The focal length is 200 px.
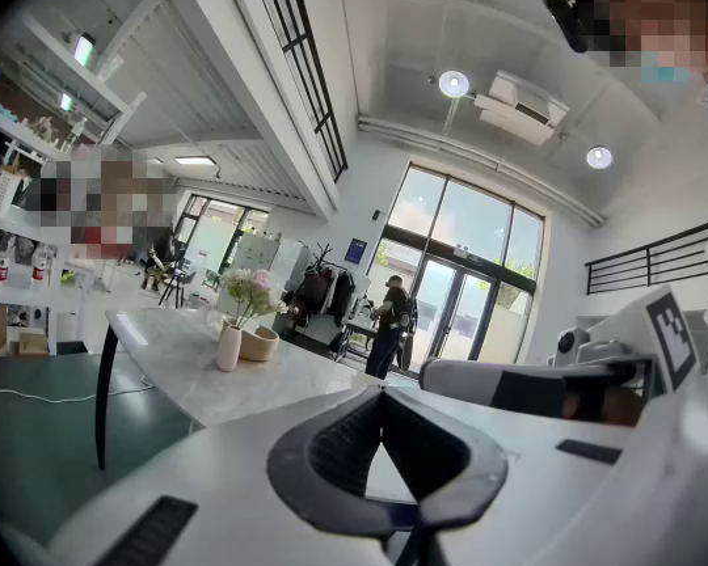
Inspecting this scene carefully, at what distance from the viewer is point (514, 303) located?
3406mm

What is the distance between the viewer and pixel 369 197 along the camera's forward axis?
3916mm

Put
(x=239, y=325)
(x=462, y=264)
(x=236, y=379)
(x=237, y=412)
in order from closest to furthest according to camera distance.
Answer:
1. (x=237, y=412)
2. (x=236, y=379)
3. (x=239, y=325)
4. (x=462, y=264)

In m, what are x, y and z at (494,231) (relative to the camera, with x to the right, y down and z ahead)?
(3.093, -1.185, 3.669)

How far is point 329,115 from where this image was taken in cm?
273.3

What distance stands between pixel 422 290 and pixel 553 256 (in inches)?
123.64

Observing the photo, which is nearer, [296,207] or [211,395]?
[211,395]

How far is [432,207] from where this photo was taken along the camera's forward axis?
3939 millimetres

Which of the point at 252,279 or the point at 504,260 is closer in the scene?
the point at 252,279

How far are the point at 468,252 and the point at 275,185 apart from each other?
421.0cm

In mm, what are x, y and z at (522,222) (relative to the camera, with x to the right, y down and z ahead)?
(3945, -1500, 3611)

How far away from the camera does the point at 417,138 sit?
3679 millimetres

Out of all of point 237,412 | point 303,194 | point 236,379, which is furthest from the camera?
point 303,194

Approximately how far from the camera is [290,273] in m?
3.43

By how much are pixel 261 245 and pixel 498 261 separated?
4.83m

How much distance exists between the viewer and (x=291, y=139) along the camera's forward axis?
207.1 cm

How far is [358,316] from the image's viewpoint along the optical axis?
3109 mm

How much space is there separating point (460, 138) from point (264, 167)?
4.05 meters

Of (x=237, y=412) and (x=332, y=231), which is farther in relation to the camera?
(x=332, y=231)

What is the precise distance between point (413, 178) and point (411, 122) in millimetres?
1324

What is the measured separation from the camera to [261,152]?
2.73 meters

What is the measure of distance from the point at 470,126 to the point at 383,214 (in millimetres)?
3035

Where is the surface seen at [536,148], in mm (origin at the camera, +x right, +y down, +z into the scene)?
(4012, -3135, 2852)
